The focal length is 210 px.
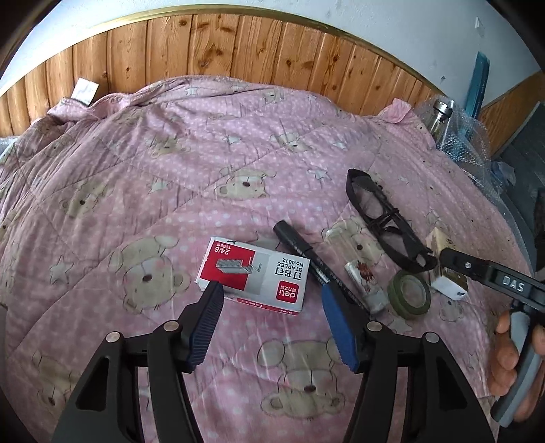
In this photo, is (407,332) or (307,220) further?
(307,220)

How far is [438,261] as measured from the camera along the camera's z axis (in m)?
0.162

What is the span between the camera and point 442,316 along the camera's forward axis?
145 mm

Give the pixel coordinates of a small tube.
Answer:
(364, 275)

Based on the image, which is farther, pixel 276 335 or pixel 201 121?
pixel 201 121

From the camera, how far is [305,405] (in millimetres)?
93

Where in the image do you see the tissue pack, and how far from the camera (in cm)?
(442,244), 17.7 cm

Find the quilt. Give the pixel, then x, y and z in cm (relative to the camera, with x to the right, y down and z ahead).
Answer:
[170, 163], at (-11.7, -7.7, 21.1)

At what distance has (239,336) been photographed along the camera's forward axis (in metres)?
0.117

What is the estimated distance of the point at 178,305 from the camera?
0.120 meters

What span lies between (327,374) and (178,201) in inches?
7.21

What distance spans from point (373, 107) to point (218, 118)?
1.524 feet

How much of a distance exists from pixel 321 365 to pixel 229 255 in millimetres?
94

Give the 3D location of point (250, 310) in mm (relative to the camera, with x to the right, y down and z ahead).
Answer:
(-14, 52, 130)

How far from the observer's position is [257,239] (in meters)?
0.166

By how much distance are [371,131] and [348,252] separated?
40.4 centimetres

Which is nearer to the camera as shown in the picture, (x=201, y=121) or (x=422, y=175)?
(x=201, y=121)

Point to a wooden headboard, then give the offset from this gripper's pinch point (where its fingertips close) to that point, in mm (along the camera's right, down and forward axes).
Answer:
(239,58), offset (-69, -394, 192)

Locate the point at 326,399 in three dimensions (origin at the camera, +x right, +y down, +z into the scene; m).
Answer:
(0.033, 0.105, 0.096)

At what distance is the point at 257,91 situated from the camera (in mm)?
361

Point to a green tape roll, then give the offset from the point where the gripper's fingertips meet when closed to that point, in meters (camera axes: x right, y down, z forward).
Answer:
(408, 295), offset (0.122, 0.023, 0.022)

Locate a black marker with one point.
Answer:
(307, 253)

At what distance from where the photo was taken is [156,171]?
0.199 m
